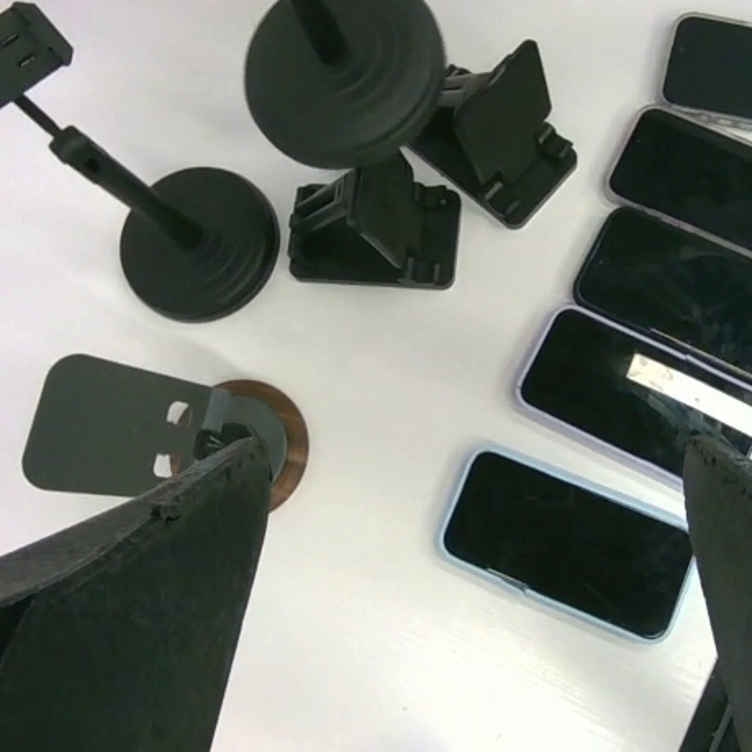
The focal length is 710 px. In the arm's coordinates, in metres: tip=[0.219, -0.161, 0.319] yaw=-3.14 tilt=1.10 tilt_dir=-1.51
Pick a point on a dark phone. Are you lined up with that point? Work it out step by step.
Dark phone: at (600, 556)
Going straight down, the gripper lands at: (538, 492)
Offset right in the image ≈ 0.037 m
Offset up in the image ≈ -0.038 m
Image right, in the arm's axes = (cos(yaw), sin(yaw)) = (cos(-3.14), sin(-3.14)) = (-1.000, -0.002)
Image up, in the arm's axes = (-sin(yaw), cos(yaw)) = (0.002, -1.000)
Move = offset right · image right + offset up · image up = 0.037 · (-1.000, -0.002) + (-0.038) · (0.002, -1.000) = (-0.037, 0.038) m
Target = tip + move = (0.219, -0.161) + (-0.037, 0.038) = (0.182, -0.123) m
Distance to move = √((-0.037)² + 0.038²) = 0.053 m
Lined up (within 0.02 m)? 0.053 ≥ 0.02, so no
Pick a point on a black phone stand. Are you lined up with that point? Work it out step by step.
Black phone stand: at (493, 146)
Going straight down, the gripper lands at: (538, 492)
Offset right in the image ≈ -0.020 m
Offset up in the image ≈ 0.207 m
Image right, in the arm's axes = (cos(yaw), sin(yaw)) = (cos(-3.14), sin(-3.14)) = (-1.000, -0.002)
Image up, in the arm's axes = (-sin(yaw), cos(yaw)) = (0.002, -1.000)
Move = offset right · image right + offset up · image up = -0.020 · (-1.000, -0.002) + 0.207 · (0.002, -1.000) = (0.020, -0.207) m
Target = tip + move = (0.219, -0.161) + (0.020, -0.207) = (0.239, -0.368) m
Distance to move = √(0.020² + (-0.207)²) = 0.208 m
Lined up (within 0.02 m)? 0.208 ≥ 0.02, so no
